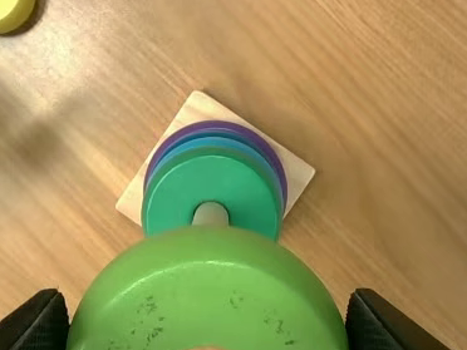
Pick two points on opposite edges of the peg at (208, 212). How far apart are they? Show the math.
True span ≈ 1.4 cm
Edges: (195, 212), (228, 214)
Span in the image = √((228 - 195)² + (214 - 212)²) = 33 px
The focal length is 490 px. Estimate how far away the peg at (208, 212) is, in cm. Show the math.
Depth = focal length · true span / span in the image = 490 · 1.4 / 33 = 20.8 cm
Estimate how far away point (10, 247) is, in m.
0.30
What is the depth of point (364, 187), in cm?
29.6
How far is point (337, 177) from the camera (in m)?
0.30
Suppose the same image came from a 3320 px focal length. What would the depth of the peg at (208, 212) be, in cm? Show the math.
Depth = focal length · true span / span in the image = 3320 · 1.4 / 33 = 140.8 cm
